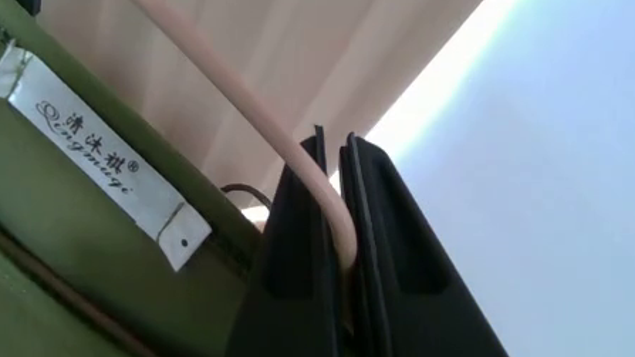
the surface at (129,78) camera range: 91 centimeters
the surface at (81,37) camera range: 77 centimeters
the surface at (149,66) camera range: 90 centimeters
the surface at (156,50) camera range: 87 centimeters
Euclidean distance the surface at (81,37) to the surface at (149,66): 15 centimeters
